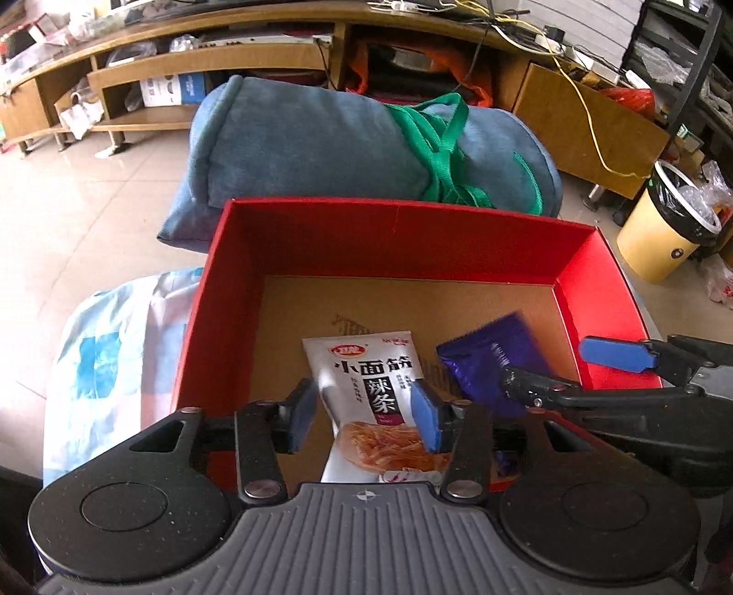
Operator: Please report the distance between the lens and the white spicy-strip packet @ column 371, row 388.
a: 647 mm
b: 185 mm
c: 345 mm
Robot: b
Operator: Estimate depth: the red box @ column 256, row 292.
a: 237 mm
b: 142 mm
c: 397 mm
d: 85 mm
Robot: a
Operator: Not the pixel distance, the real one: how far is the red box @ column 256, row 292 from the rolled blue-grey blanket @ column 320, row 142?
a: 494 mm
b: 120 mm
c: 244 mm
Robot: b
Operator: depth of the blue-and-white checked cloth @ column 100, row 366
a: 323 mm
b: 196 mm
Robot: b
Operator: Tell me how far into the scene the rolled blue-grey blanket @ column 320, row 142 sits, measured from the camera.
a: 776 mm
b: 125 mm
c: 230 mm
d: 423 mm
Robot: c
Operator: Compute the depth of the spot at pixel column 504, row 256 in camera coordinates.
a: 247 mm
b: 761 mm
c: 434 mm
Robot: a
